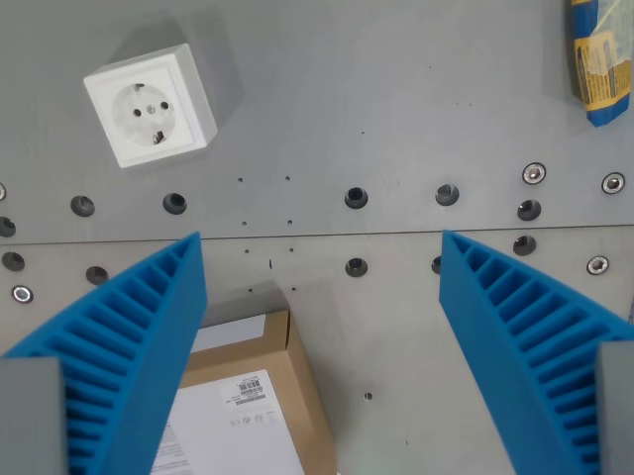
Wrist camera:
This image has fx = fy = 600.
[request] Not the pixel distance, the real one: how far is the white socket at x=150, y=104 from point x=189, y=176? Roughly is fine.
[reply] ~7 cm
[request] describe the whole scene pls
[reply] The camera looks down on a grey work surface made of two plates with a seam between them, dotted with holes and a few screws. A white power socket sits at the upper left, a blue and yellow package is cut off at the upper right, and a brown cardboard box with white labels is at the bottom. Two blue ribbed gripper fingers reach in from the left and right, with nothing held between them.
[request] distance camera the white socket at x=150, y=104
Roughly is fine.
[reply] ~40 cm
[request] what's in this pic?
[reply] A wrist-camera view of two blue ribbed gripper fingers over a grey surface with holes, with a white power socket, a cardboard box with white labels and a blue and yellow package around the edges.
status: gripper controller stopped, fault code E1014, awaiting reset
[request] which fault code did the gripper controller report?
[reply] E1014
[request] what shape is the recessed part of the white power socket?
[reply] Round
